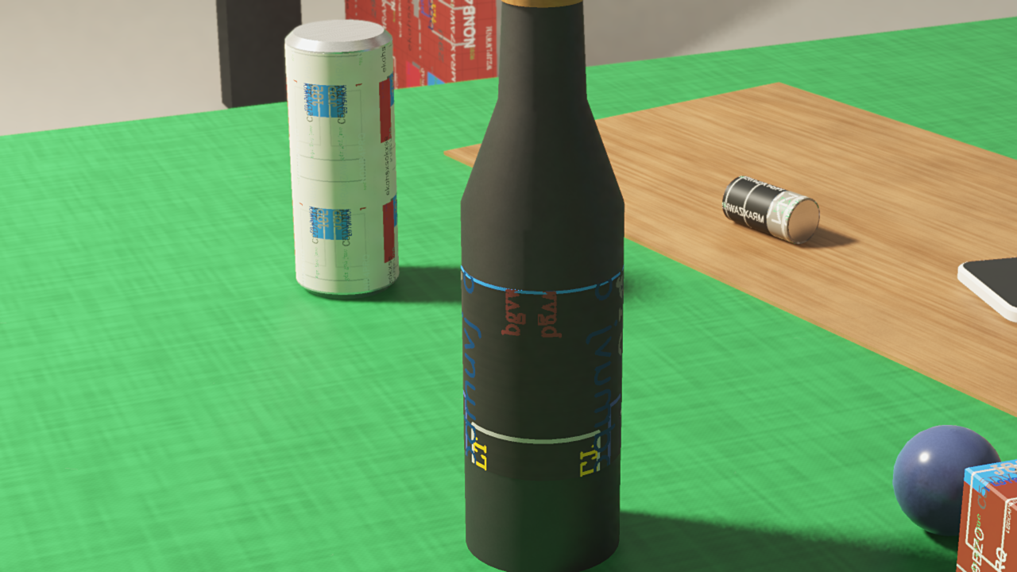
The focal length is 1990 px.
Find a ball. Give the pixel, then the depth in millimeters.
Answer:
[938,475], 752 millimeters

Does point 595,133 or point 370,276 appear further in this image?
point 370,276

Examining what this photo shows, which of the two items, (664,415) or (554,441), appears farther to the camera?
(664,415)

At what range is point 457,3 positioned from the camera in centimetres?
331.2

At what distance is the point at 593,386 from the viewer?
0.725 m

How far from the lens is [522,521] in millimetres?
740

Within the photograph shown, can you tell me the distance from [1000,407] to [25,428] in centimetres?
43.0

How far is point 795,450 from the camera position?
2.774 feet

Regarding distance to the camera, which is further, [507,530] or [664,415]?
[664,415]

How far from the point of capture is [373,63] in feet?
3.179

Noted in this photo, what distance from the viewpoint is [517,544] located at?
2.440 ft

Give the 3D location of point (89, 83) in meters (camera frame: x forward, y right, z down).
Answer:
(3.891, -0.820, -0.396)

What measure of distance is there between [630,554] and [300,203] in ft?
1.035

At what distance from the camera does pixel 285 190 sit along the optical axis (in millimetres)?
1174

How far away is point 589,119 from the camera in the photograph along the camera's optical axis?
0.706 meters

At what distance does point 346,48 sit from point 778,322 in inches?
9.84

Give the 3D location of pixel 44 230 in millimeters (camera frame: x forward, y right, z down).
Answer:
(1110, -259, -31)

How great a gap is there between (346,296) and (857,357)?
0.258m
